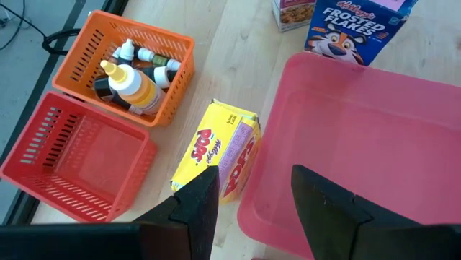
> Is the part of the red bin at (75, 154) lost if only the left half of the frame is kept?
No
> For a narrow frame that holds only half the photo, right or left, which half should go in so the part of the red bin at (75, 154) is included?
Left
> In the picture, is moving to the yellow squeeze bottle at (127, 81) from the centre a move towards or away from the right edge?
Away from
